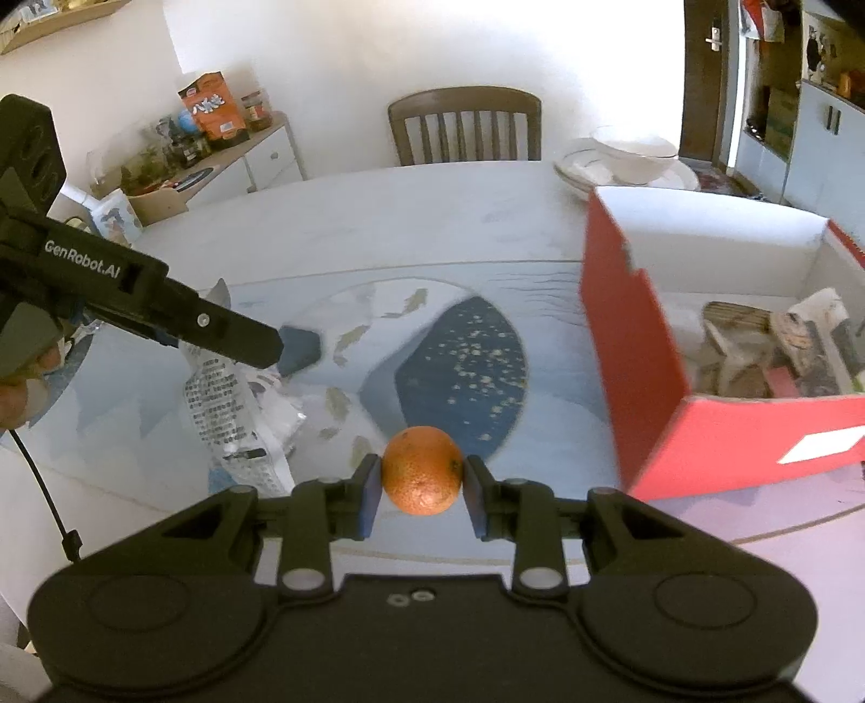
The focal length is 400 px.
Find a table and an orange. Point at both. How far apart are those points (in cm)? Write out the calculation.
Table: pixel (378, 227), depth ≈ 48.4 cm
Orange: pixel (422, 469), depth ≈ 12.6 cm
Gap across the image ≈ 21.7 cm
Depth gap = 48.4 - 12.6 = 35.8 cm
Total distance = √(gap across the image² + depth gap²) = √(21.7² + 35.8²) = 41.9 cm
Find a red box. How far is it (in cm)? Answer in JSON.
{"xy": [638, 378], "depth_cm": 20.2}
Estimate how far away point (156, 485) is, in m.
0.280
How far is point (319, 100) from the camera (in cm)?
104.8
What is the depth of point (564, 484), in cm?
23.6
